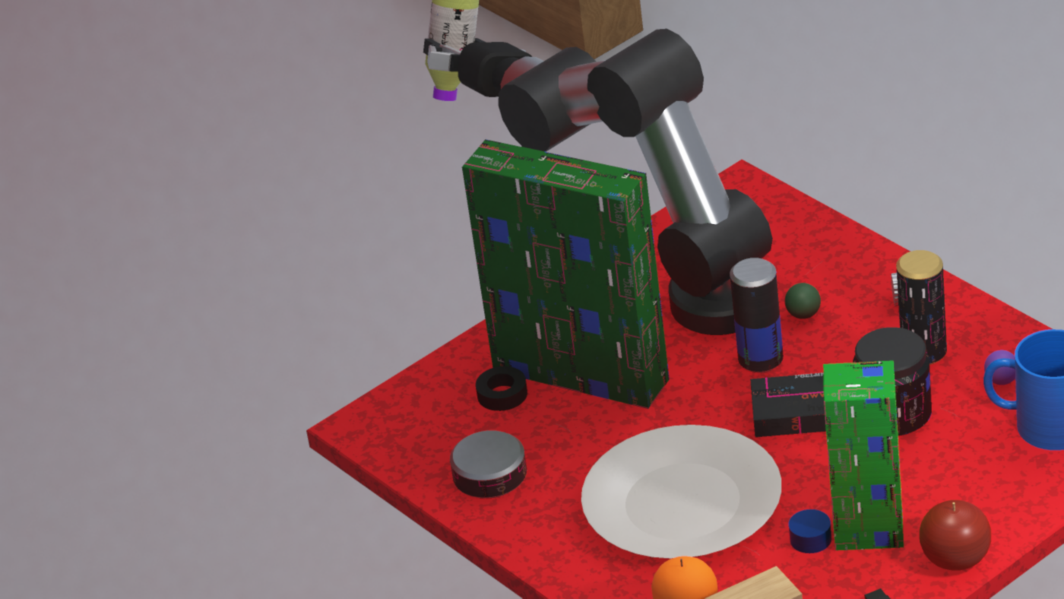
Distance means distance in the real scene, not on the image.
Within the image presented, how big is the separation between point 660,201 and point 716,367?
1412mm

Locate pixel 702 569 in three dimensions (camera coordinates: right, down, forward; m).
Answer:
(0.181, 0.287, 3.561)

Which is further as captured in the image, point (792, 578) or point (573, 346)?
point (573, 346)

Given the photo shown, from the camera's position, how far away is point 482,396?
3.899m

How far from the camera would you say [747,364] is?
3.897 metres

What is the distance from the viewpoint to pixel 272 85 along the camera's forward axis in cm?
569.9

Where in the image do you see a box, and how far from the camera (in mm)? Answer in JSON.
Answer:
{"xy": [568, 271], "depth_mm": 3799}

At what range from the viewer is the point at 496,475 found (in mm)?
3761

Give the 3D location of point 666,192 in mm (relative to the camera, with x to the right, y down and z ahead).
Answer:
(157, -125, 3912)

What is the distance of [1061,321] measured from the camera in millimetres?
4962

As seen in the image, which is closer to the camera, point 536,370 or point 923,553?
point 923,553

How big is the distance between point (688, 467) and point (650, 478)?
0.150 ft

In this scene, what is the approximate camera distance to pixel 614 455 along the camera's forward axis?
12.427ft

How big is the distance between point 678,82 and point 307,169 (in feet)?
5.604

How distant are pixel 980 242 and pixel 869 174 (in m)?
0.254

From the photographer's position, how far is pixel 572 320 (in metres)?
3.844

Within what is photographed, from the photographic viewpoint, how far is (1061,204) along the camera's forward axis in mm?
5187

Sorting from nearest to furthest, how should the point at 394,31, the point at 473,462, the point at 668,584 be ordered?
the point at 668,584
the point at 473,462
the point at 394,31
